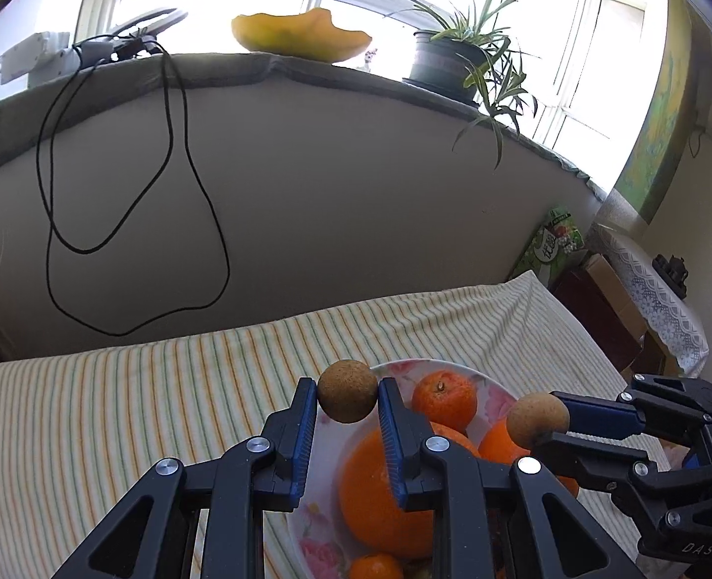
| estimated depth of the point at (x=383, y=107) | 13.1 in |
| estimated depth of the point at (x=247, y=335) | 8.2 in |
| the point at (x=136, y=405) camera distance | 5.7 in |
